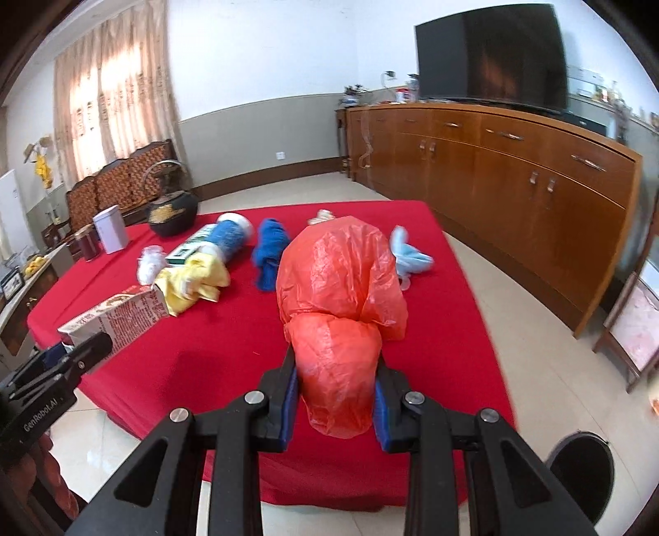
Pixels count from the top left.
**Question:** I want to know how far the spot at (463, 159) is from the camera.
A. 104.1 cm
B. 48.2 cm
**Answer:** A

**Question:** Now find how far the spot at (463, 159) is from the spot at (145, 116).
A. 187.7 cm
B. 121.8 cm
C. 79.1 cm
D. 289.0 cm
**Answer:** D

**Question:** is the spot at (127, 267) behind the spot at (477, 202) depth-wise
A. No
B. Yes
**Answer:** A

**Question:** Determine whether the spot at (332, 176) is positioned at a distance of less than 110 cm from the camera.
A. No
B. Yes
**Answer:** A

